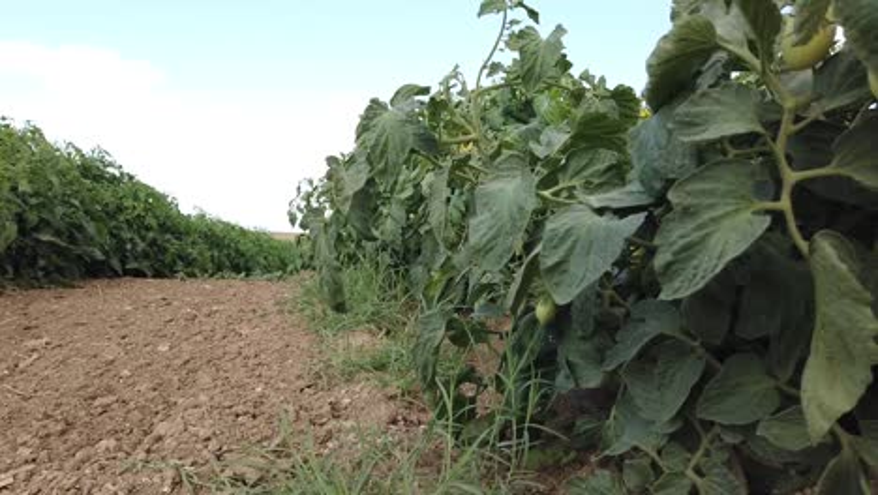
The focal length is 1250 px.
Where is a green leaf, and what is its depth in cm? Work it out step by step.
Pixel: (708, 225)
Edges: (661, 297), (749, 164)
Size in the image = sqrt((749 - 661)^2 + (297 - 164)^2) = 159 px
Physical size ≈ 10.4 cm
Distance = focal length * physical size / size in the image = 1250 * 10.4 / 159 = 81.8 cm
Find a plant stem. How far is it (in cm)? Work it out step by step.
Pixel: (788, 180)
Edges: (785, 105), (805, 257)
Size in the image = sqrt((805 - 785)^2 + (257 - 105)^2) = 153 px
Physical size ≈ 10.2 cm
Distance = focal length * physical size / size in the image = 1250 * 10.2 / 153 = 83.3 cm
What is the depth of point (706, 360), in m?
0.943
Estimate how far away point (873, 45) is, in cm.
70.5
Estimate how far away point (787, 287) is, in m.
0.871
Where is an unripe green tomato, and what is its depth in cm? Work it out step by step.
Pixel: (807, 49)
Edges: (783, 55), (833, 36)
Size in the image = sqrt((833 - 783)^2 + (55 - 36)^2) = 53 px
Physical size ≈ 3.6 cm
Distance = focal length * physical size / size in the image = 1250 * 3.6 / 53 = 84.9 cm
